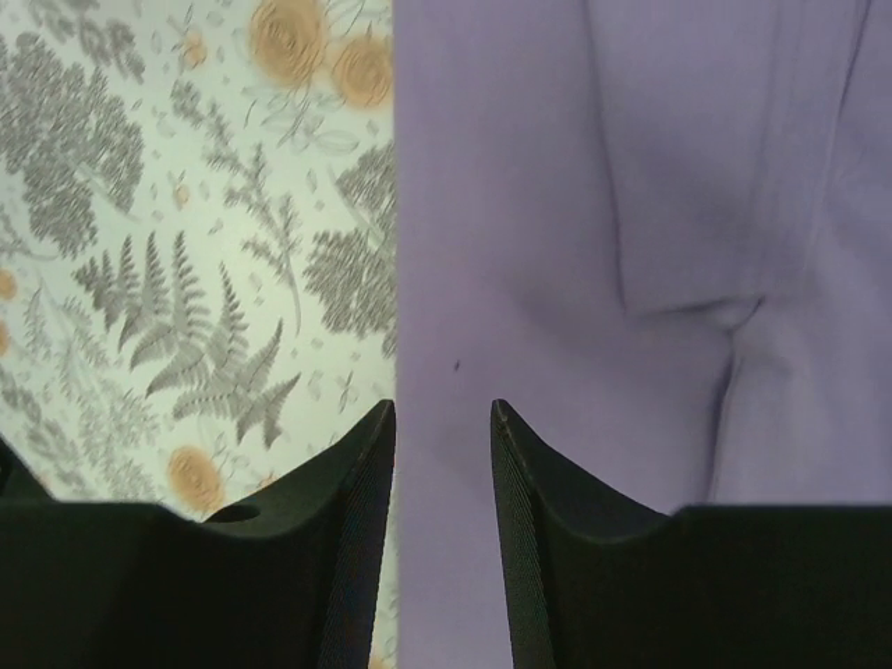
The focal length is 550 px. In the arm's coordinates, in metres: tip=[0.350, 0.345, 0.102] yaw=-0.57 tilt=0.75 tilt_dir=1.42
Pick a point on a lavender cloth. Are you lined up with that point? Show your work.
Lavender cloth: at (646, 194)
Spot straight below the gripper: (517, 349)
Gap right in the picture ≈ 0.047 m
Gap up in the picture ≈ 0.062 m
Picture right, in the arm's axes = (cos(yaw), sin(yaw)) = (cos(-0.57), sin(-0.57)) = (0.842, -0.540)
Picture up, in the arm's axes = (-sin(yaw), cos(yaw)) = (0.540, 0.842)
Move = gap right · picture right + gap up · picture up = 0.047 · (0.842, -0.540) + 0.062 · (0.540, 0.842) = (0.073, 0.027) m
Goal = tip + move = (0.350, 0.345) + (0.073, 0.027) = (0.423, 0.372) m
Distance to move = √(0.073² + 0.027²) = 0.078 m
Lined up (within 0.02 m)? 0.078 ≥ 0.02, so no
